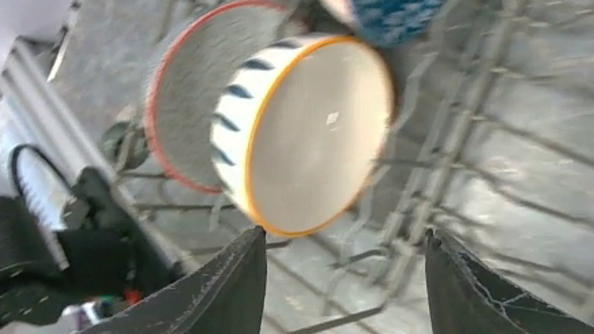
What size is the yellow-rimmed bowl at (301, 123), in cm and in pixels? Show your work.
True span ≈ 10.6 cm
Edge pixels: (246, 214), (357, 39)
Span in the image = √((357 − 246)² + (214 − 39)²) = 207 px
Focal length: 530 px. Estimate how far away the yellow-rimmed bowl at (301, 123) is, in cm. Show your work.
Depth = focal length × true span ÷ span in the image = 530 × 10.6 ÷ 207 = 27.1 cm
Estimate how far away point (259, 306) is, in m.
0.13
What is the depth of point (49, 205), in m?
0.55
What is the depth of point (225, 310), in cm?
9.7
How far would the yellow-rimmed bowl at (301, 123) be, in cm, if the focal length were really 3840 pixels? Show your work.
Depth = focal length × true span ÷ span in the image = 3840 × 10.6 ÷ 207 = 196.6 cm
